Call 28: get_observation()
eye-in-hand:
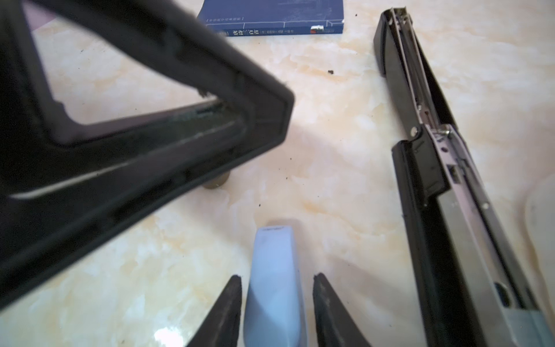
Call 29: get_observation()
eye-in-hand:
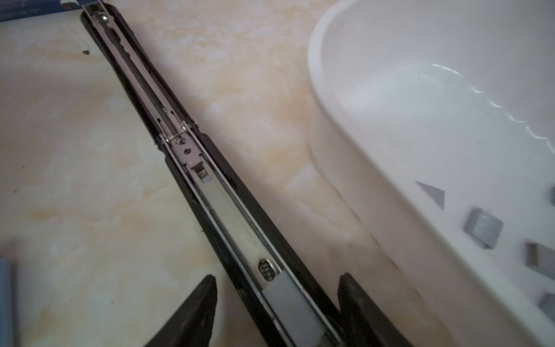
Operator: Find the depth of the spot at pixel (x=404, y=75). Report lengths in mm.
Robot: 158 millimeters
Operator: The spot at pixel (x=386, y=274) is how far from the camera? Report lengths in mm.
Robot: 109 millimeters
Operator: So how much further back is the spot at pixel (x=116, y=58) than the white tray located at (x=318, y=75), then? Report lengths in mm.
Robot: 62 millimeters
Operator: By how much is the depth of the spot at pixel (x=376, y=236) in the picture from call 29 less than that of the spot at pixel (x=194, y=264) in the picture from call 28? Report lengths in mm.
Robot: 22 millimeters
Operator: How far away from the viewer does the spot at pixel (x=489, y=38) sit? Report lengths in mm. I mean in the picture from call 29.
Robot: 130 millimeters
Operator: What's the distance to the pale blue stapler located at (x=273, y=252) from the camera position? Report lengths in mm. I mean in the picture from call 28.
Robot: 96 millimeters
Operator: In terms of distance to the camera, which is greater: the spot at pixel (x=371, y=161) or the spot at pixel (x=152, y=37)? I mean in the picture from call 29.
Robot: the spot at pixel (x=152, y=37)
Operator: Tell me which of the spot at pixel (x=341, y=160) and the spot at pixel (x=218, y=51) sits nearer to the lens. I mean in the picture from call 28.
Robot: the spot at pixel (x=218, y=51)
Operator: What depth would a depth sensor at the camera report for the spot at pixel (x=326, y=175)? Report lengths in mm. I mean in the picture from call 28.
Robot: 146 millimeters
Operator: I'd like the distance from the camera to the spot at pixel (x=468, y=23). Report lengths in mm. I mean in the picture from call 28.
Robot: 213 millimeters
